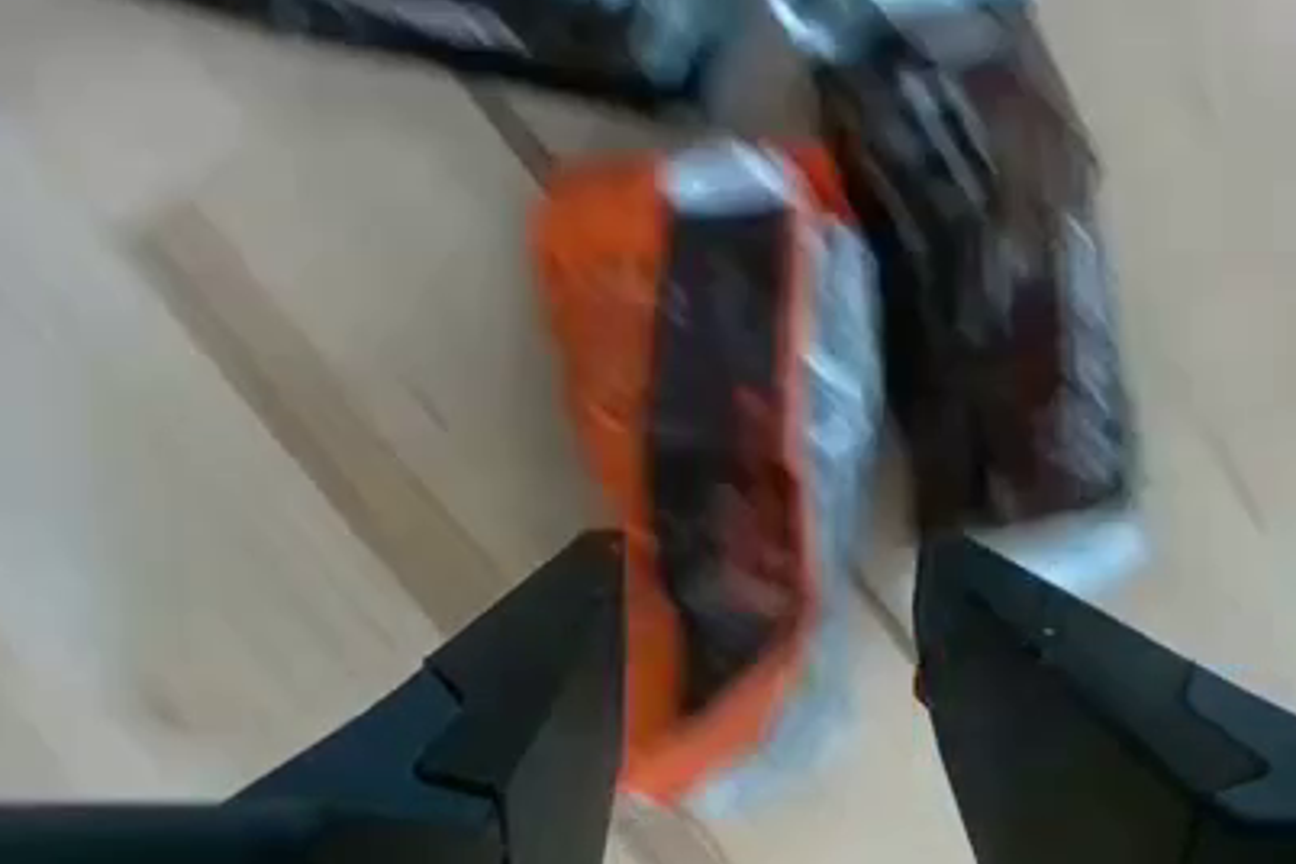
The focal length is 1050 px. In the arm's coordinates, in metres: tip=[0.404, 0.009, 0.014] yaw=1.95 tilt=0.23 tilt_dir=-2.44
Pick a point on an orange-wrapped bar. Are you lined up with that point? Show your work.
Orange-wrapped bar: pixel (714, 514)
Where the gripper would land: (801, 592)
Error right in the image ≈ -0.008 m
Error up in the image ≈ 0.009 m
Image right, in the arm's axes = (cos(yaw), sin(yaw)) = (cos(1.95), sin(1.95)) = (-0.370, 0.929)
Image up, in the arm's axes = (-sin(yaw), cos(yaw)) = (-0.929, -0.370)
Move = error right × image right + error up × image up = -0.008 × (-0.370, 0.929) + 0.009 × (-0.929, -0.370) = (-0.005, -0.011) m
New position = tip + move = (0.404, 0.009) + (-0.005, -0.011) = (0.399, -0.002) m
Distance to move = √((-0.005)² + (-0.011)²) = 0.012 m
Lined up (within 0.02 m)? 0.012 < 0.02, so yes
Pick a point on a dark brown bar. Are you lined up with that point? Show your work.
Dark brown bar: pixel (978, 291)
Where the gripper would land: (801, 592)
Error right in the image ≈ 0.019 m
Error up in the image ≈ 0.030 m
Image right, in the arm's axes = (cos(yaw), sin(yaw)) = (cos(1.95), sin(1.95)) = (-0.370, 0.929)
Image up, in the arm's axes = (-sin(yaw), cos(yaw)) = (-0.929, -0.370)
Move = error right × image right + error up × image up = 0.019 × (-0.370, 0.929) + 0.030 × (-0.929, -0.370) = (-0.035, 0.007) m
New position = tip + move = (0.404, 0.009) + (-0.035, 0.007) = (0.369, 0.016) m
Distance to move = √((-0.035)² + 0.007²) = 0.036 m
Lined up (within 0.02 m)? 0.036 ≥ 0.02, so no
